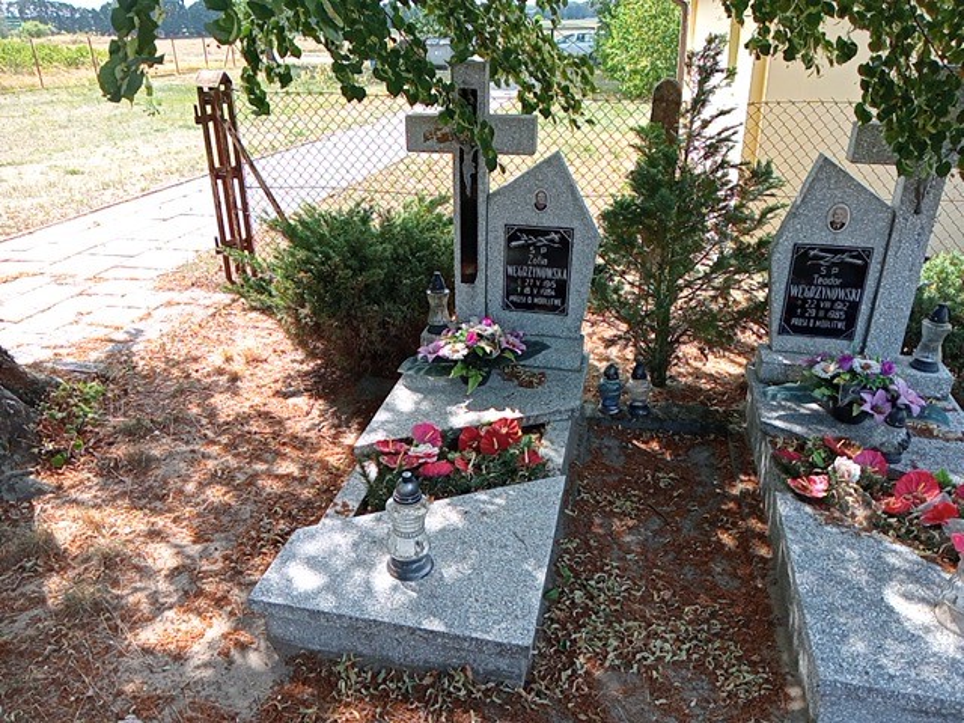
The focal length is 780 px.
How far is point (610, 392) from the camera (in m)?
3.350
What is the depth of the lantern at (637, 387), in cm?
337.5
